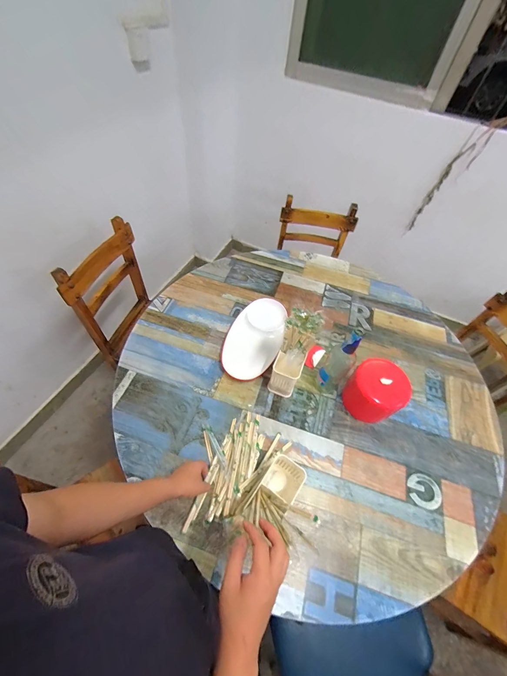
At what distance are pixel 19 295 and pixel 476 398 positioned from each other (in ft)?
5.218

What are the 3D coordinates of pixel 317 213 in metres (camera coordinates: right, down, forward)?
(0.306, -0.593, 1.339)

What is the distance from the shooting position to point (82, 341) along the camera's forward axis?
144.3 centimetres

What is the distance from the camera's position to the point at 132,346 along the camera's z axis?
2.950 ft

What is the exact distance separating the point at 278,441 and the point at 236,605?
1.396 ft

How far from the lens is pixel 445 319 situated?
6.025 feet

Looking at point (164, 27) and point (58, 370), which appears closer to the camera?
point (164, 27)

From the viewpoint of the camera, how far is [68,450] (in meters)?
1.387

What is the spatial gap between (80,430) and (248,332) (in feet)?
3.613

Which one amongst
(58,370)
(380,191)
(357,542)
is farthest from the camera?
(380,191)

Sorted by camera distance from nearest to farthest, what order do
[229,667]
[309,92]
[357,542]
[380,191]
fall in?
[229,667]
[357,542]
[309,92]
[380,191]

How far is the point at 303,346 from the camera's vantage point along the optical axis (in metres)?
0.738

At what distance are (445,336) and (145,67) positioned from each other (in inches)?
59.43

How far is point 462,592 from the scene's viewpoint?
0.881 meters

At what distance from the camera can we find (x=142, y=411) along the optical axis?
0.786 m

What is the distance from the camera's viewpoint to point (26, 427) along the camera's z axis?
1312 millimetres

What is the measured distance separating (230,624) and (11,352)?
1218 millimetres

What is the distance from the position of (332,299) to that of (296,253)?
0.955 feet

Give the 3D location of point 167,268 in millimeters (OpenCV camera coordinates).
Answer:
(-691, -562, 2261)

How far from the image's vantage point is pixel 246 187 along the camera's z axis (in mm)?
1923

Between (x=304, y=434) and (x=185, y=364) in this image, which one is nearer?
(x=304, y=434)

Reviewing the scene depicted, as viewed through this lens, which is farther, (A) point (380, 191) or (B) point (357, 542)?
(A) point (380, 191)

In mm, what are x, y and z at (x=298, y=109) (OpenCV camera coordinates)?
(254, -1285, 1583)
